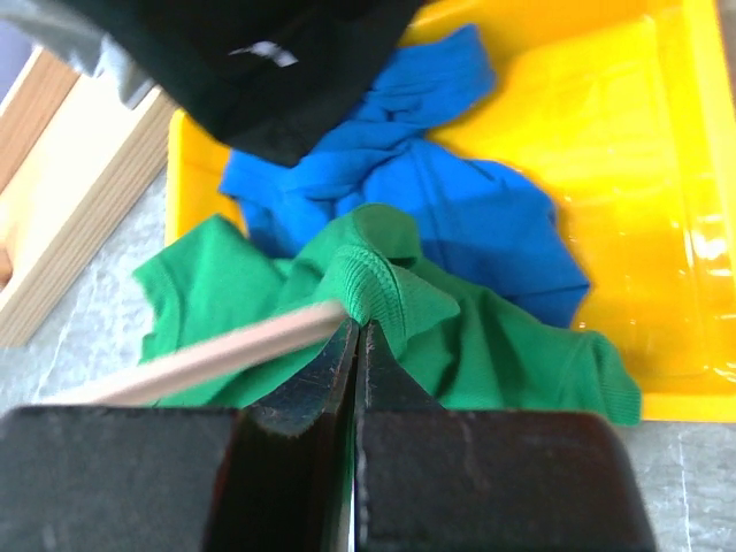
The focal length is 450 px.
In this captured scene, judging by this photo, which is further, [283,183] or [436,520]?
[283,183]

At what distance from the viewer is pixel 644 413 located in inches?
7.98

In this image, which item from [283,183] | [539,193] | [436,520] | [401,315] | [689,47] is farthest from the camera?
[283,183]

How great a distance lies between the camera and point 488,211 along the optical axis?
29.1 centimetres

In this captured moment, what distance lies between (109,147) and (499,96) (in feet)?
1.208

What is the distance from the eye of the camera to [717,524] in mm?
234

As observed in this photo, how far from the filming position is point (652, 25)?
0.273 metres

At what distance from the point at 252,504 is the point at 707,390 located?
9.06 inches

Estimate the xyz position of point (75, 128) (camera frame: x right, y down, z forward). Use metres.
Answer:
(-0.376, -0.181, 0.556)

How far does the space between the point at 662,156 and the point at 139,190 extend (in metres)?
0.475

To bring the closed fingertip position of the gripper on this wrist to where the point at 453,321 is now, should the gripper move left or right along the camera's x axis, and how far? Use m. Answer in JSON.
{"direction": "right", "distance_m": 0.046}

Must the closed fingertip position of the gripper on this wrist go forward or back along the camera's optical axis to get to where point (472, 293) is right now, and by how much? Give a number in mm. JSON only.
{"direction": "forward", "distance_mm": 122}

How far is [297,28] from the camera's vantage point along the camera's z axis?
283 millimetres

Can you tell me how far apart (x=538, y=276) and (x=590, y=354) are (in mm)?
74

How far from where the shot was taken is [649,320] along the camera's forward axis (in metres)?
0.256

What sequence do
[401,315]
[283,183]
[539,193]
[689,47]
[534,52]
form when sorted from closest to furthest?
[401,315] < [689,47] < [539,193] < [534,52] < [283,183]

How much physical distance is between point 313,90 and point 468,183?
124 mm

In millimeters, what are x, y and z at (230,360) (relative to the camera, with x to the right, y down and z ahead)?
(-50, 30, 154)

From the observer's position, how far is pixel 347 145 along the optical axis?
31.7cm

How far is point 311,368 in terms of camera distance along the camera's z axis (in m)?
0.100

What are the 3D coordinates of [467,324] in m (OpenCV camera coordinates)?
(0.048, 0.027, 0.239)

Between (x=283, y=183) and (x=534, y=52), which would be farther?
(x=283, y=183)

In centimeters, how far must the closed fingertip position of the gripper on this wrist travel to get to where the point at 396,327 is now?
1.3

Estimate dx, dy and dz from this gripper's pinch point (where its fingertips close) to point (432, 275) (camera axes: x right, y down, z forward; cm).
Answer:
(3.7, -1.7, 10.7)

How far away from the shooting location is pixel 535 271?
0.274 meters

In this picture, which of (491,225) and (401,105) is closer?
(491,225)

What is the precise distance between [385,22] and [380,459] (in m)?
0.306
